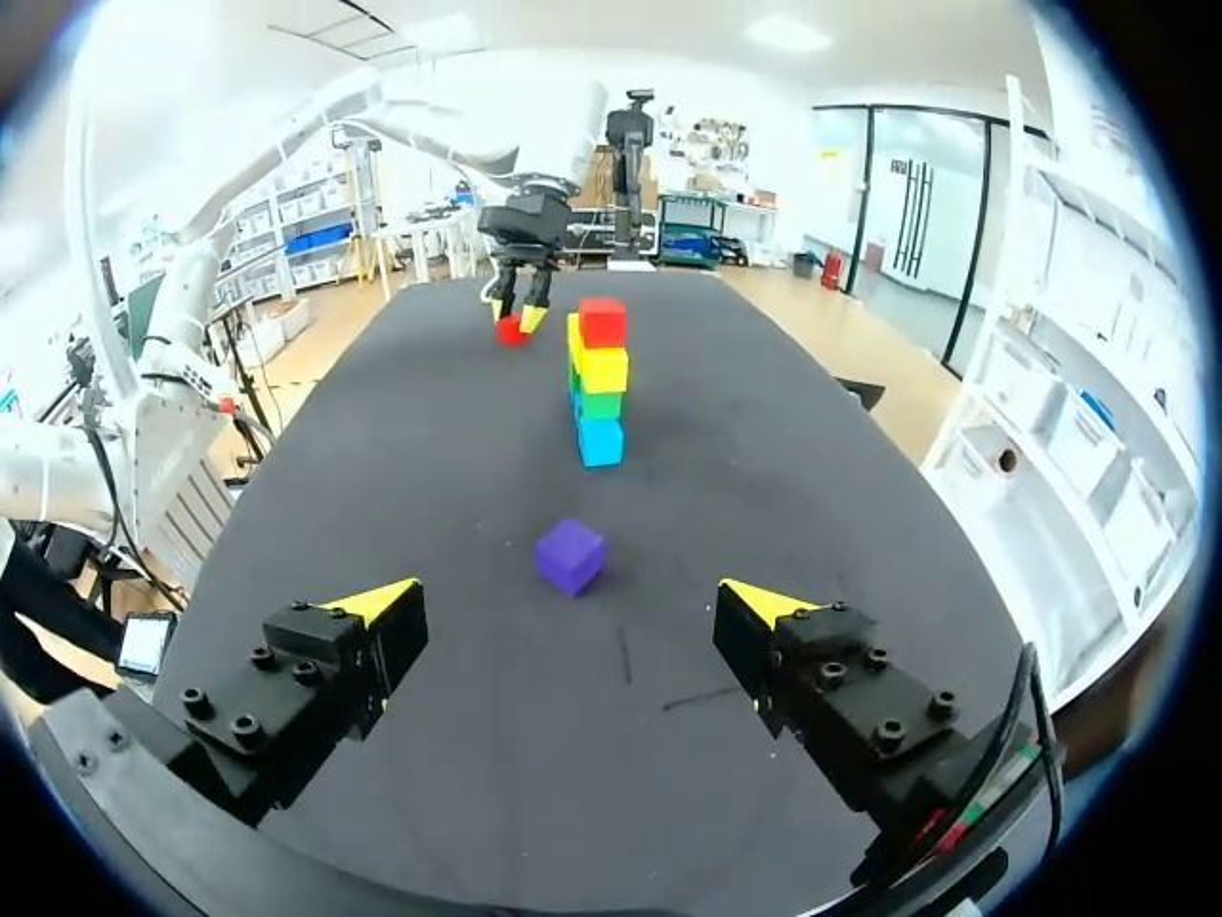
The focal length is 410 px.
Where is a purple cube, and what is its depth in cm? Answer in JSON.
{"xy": [569, 554], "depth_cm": 22.6}
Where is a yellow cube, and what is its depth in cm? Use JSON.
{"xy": [604, 367], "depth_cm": 29.0}
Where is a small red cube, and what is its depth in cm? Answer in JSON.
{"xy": [510, 335], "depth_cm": 49.9}
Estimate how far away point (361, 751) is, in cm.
14.3
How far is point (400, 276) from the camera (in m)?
3.609
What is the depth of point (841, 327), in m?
2.787
